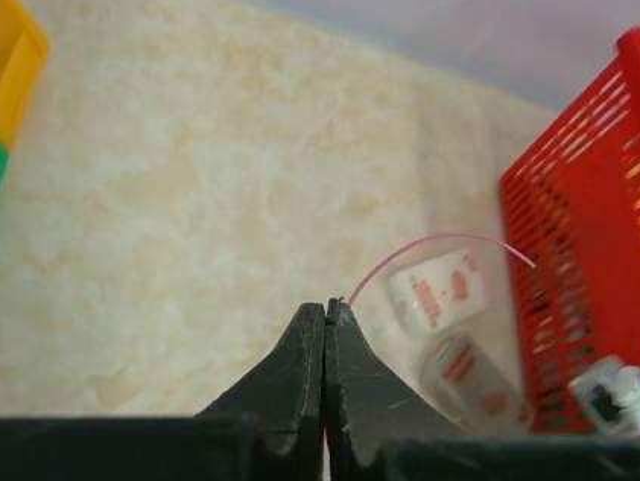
the depth at the spot at (595, 349)?
Around 54.6 centimetres.
The spot at (192, 344) is it farther from camera than the spot at (611, 413)? (Y/N)
Y.
What depth would a depth sensor at the camera report for the spot at (152, 413)?
Around 44.9 centimetres.
Which one is closer to the lens, the spot at (564, 166) or the spot at (455, 63), in this image?
The spot at (564, 166).
Is the spot at (28, 244) less than 70 centimetres from the camera? (Y/N)
Y.
How distant is the spot at (564, 166) from the spot at (455, 63)?
Around 26.2 centimetres.
